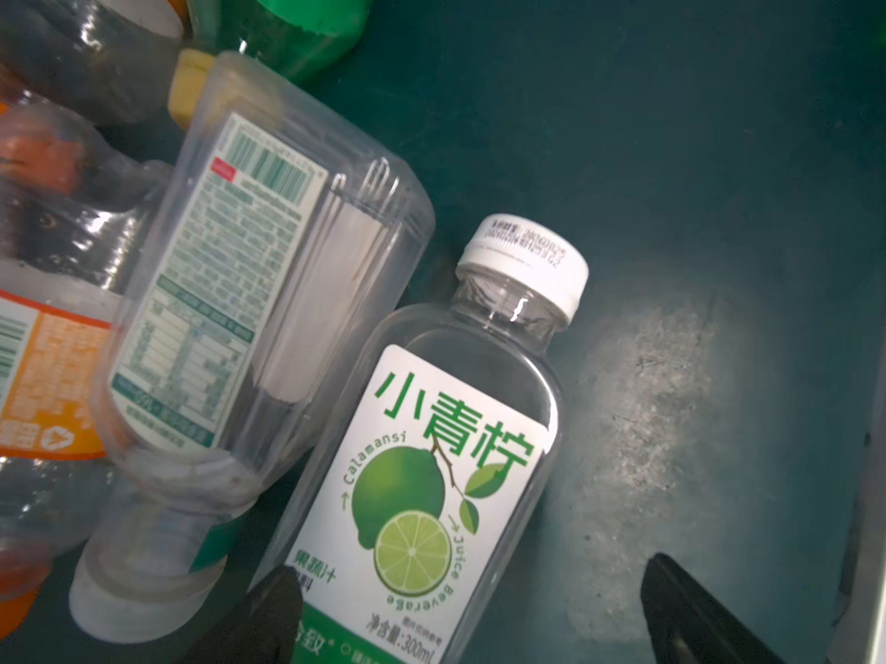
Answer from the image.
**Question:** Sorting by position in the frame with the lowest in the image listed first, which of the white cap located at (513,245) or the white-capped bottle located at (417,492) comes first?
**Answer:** The white-capped bottle

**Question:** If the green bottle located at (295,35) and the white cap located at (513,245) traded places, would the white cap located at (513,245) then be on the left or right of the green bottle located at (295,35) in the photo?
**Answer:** Left

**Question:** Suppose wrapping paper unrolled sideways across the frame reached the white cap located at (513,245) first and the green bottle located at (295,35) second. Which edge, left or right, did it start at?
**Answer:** Right

